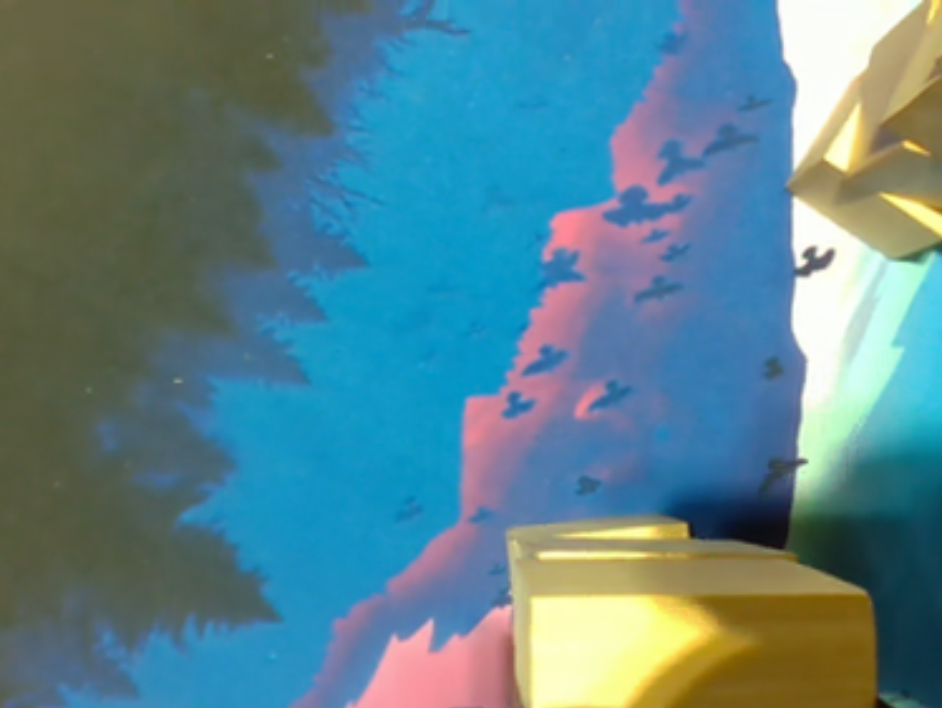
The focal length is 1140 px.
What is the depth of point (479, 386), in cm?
42.4
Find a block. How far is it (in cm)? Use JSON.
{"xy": [703, 653], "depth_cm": 19.5}
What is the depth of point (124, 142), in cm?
41.8
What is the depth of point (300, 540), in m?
0.42
